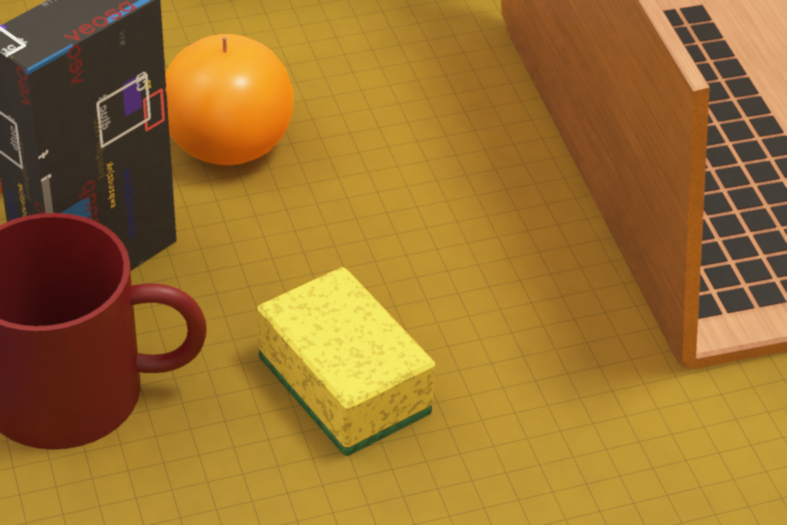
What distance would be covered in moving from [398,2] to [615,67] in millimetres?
285

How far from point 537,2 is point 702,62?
131 millimetres

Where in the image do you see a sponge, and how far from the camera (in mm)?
(345,360), 1003 mm

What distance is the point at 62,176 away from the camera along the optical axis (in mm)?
1014

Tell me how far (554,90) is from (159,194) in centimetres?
25.3

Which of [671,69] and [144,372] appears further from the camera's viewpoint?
[144,372]

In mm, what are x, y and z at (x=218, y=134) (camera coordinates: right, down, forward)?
(-100, -73, 1123)

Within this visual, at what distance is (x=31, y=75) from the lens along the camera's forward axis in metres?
0.96

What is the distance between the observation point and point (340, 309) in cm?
102.9

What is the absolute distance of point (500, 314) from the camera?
3.561 ft

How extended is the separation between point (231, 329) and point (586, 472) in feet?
0.69

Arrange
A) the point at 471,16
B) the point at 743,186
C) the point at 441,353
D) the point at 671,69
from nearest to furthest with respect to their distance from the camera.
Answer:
the point at 671,69, the point at 441,353, the point at 743,186, the point at 471,16

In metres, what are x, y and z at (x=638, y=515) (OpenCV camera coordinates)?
(0.123, 0.127, 0.987)

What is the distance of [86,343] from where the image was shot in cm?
96.2

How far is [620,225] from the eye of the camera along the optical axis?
3.622ft

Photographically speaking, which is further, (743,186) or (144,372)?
(743,186)

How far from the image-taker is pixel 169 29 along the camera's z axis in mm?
1259

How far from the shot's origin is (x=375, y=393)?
989mm

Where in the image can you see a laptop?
(657, 152)
